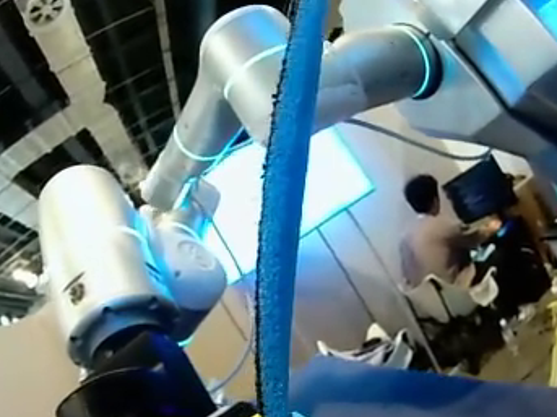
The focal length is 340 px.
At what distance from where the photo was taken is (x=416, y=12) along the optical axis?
400 millimetres

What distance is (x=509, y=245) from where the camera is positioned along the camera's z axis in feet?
6.081

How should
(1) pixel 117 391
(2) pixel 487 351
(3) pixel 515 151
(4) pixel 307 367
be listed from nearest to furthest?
1. (1) pixel 117 391
2. (3) pixel 515 151
3. (4) pixel 307 367
4. (2) pixel 487 351

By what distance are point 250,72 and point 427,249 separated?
66.88 inches

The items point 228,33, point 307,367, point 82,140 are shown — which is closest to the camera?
point 228,33

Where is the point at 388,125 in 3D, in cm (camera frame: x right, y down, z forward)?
(88.6, -70.8, 267.2)

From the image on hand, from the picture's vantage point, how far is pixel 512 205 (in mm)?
1953

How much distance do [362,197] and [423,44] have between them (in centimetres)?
142.7

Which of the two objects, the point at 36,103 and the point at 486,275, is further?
the point at 36,103

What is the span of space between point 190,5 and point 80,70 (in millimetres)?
1535

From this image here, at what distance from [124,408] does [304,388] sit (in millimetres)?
698

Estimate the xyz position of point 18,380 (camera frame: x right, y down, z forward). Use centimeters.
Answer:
(-195.2, 113.4, 176.0)

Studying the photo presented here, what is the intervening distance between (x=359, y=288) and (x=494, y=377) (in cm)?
100.2

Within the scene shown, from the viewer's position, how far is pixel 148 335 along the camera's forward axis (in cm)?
19.5

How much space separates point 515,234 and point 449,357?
0.940 m

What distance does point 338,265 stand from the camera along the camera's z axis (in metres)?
2.131

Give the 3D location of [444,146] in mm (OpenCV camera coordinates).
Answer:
(1388, -584, 2671)

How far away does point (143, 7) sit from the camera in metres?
3.439

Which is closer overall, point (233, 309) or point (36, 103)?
point (233, 309)

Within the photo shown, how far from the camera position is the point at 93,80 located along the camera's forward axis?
381.0cm

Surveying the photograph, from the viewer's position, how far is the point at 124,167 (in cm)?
546.6

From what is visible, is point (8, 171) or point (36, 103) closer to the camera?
point (36, 103)

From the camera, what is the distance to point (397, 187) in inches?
97.79
